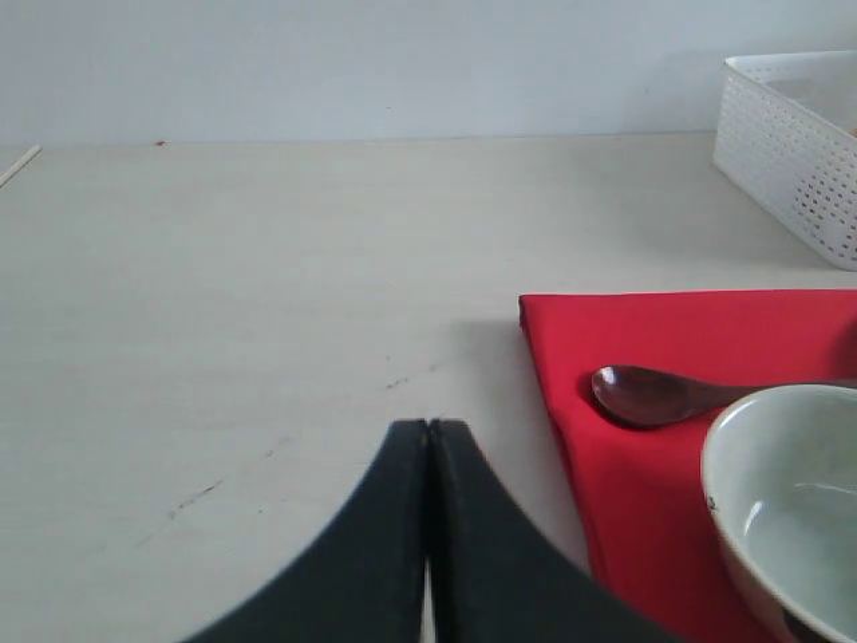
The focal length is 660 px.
Query: Which vertical rule-of-thirds line is the bowl @ (781, 449) nearer to: right or left?
Result: Right
Query: Turning the photo upside down by spinning it 180 degrees, on which side would the bowl @ (781, 449) appear, left or right?
Result: Left
